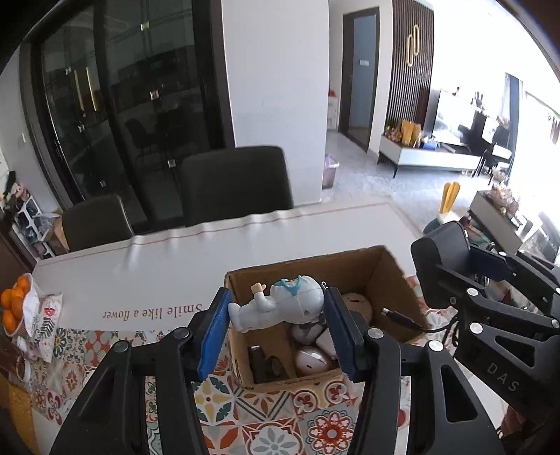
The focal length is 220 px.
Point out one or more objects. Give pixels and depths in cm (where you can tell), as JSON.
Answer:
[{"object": "cardboard box", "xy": [248, 341]}, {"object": "white astronaut figurine", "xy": [280, 306], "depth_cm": 10.1}, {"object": "table", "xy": [168, 270], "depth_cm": 46.3}]

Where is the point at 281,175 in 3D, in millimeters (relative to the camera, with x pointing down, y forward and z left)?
(-209, 699, -14)

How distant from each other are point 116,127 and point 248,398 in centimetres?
157.7

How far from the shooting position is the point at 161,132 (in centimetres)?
112.6

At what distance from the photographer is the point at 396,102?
6.035 ft

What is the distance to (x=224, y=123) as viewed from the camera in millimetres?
1099

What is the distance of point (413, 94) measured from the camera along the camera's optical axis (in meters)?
1.75

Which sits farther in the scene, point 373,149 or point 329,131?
point 329,131

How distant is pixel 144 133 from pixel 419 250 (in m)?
1.54

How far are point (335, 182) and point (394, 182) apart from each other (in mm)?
719

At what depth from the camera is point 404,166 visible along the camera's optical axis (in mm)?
2031

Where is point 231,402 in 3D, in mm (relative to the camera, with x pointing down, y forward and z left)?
(267, 269, 76)

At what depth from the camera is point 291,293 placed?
102 mm

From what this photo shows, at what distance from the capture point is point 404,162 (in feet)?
6.53

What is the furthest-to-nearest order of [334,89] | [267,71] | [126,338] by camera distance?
[334,89] > [267,71] > [126,338]

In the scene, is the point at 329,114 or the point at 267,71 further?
the point at 329,114

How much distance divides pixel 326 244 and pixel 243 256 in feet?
0.65

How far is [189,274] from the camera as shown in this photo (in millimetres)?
455
